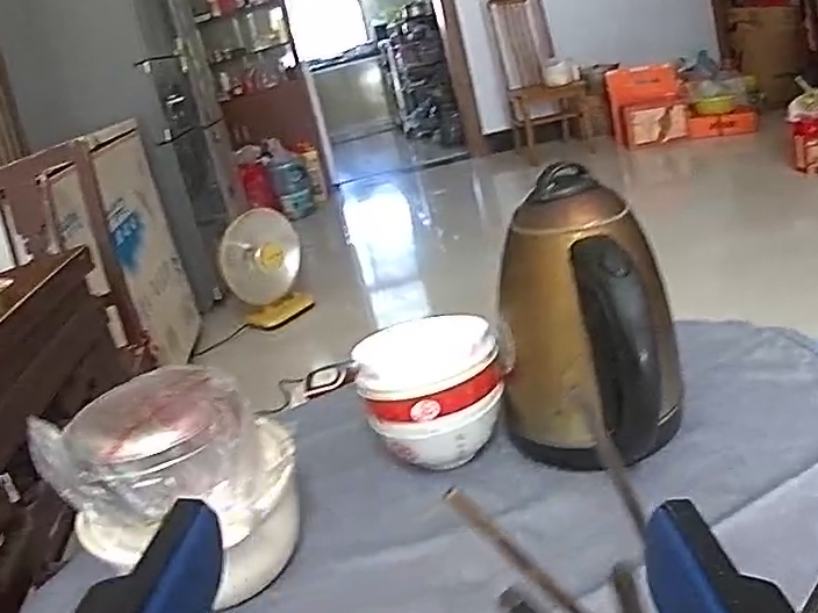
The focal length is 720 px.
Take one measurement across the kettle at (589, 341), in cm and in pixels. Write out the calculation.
Physical size ≈ 24.4 cm
Edges: (579, 164), (597, 470)
Apparent size = √((597 − 579)² + (470 − 164)²) = 307 px
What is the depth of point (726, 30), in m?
4.518
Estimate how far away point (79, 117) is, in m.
2.564
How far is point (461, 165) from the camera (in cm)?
448.6
